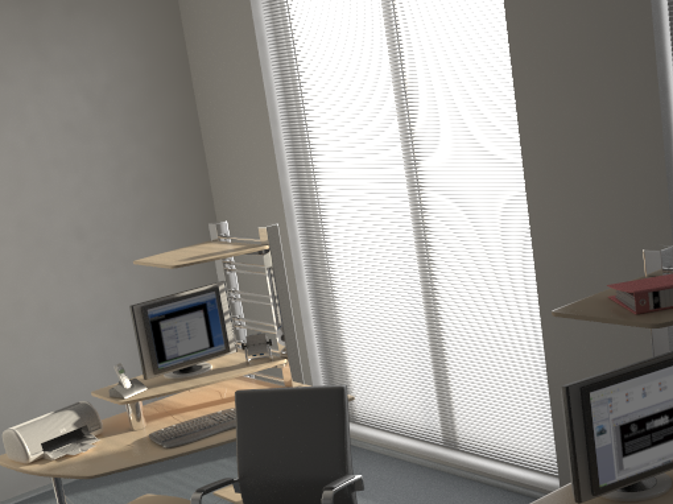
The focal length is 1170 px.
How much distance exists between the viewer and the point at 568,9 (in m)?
5.07

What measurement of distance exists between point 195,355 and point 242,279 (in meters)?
1.89

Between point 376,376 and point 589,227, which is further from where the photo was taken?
point 376,376

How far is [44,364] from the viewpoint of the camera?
7.06m

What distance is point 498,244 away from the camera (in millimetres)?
5847

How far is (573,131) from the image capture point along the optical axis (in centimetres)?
520

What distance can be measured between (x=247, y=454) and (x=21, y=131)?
3.01 meters

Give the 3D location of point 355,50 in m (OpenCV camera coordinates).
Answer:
(0.10, -1.08, 6.34)

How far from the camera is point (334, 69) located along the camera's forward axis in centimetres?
672

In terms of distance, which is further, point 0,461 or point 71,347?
point 71,347

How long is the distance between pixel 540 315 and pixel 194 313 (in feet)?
5.56

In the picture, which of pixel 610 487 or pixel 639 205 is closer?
pixel 610 487

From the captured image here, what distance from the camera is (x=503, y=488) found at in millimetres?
6064

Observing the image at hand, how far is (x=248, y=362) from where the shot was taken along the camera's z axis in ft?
19.2

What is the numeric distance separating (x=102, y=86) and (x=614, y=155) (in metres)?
3.45

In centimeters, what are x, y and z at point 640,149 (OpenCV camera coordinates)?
(127, -43, 494)

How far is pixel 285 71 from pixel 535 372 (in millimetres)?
2428

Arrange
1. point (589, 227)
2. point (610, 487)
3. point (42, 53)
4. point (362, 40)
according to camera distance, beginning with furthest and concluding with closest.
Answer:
point (42, 53) → point (362, 40) → point (589, 227) → point (610, 487)

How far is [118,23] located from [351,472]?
3.71 meters

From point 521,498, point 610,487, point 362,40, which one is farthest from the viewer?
point 362,40

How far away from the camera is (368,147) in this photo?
6.43m

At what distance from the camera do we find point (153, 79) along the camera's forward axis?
292 inches

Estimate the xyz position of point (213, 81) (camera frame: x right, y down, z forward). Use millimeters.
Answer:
(-776, -1072, 7403)
